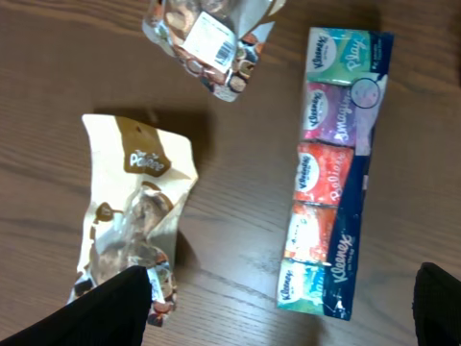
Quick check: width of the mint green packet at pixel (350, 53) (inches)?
2.0 in
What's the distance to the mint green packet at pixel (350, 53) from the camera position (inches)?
10.9 in
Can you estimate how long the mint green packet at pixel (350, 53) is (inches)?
2.8 in
